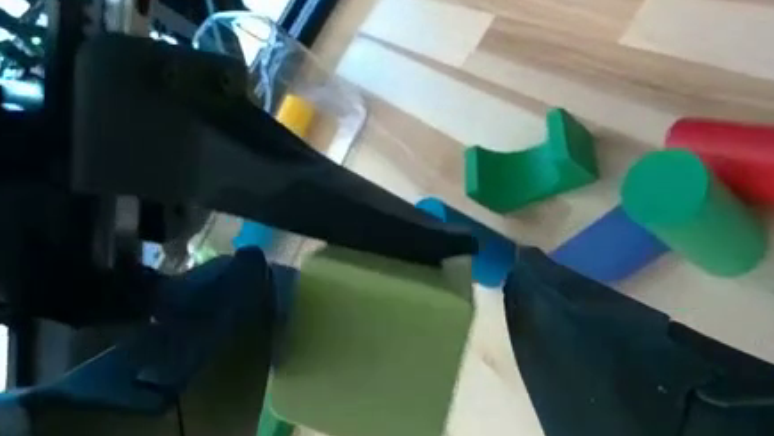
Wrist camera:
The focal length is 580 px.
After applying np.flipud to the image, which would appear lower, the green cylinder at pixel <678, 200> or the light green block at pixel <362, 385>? The green cylinder.
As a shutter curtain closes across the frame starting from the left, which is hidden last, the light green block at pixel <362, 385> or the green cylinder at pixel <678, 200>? The green cylinder.
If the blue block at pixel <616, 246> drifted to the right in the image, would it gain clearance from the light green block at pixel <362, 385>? Yes.
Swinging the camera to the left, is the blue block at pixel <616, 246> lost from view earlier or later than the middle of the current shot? Earlier.
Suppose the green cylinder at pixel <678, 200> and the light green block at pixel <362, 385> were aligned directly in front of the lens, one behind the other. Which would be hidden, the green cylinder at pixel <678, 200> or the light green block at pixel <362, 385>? The green cylinder.
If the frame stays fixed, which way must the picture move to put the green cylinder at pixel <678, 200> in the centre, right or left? Left.
